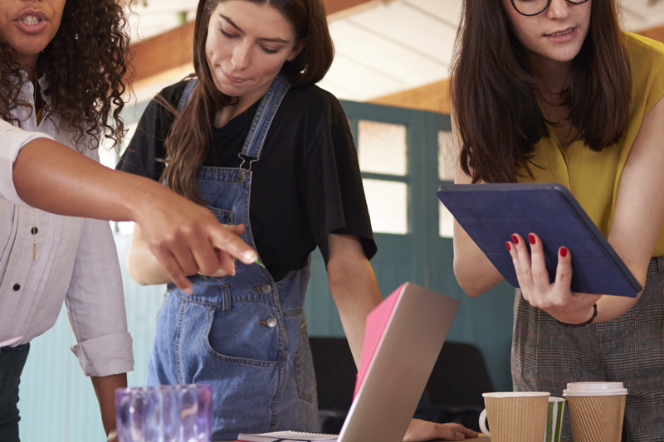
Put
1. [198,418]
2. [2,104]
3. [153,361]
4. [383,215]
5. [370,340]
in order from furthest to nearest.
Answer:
[383,215]
[153,361]
[2,104]
[370,340]
[198,418]

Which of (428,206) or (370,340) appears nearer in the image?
(370,340)

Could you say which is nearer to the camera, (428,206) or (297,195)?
(297,195)

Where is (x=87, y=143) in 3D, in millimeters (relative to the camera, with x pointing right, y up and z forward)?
(-436, 140, 1854)

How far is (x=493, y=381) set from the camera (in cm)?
548

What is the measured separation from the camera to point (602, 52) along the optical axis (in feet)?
5.42

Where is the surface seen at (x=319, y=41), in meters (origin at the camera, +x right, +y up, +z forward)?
(-0.02, 0.34, 1.96)

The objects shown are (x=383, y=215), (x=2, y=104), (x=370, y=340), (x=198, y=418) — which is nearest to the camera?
(x=198, y=418)

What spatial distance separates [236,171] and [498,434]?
30.6 inches

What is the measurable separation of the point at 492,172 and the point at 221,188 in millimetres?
500

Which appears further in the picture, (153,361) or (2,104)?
(153,361)

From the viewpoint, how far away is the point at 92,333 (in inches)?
70.3

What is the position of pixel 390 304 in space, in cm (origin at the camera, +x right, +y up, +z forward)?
(6, -8, 104)

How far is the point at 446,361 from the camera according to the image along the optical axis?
5190mm

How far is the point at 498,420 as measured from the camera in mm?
1305

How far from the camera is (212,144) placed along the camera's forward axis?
192 centimetres

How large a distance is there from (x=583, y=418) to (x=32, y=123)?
1.01 m

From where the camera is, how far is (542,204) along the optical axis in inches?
47.7

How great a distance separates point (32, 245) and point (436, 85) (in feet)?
23.3

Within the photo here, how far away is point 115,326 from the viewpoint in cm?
180

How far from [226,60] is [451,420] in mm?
3515

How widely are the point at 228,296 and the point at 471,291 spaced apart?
413 millimetres

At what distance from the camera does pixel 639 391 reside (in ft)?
5.38
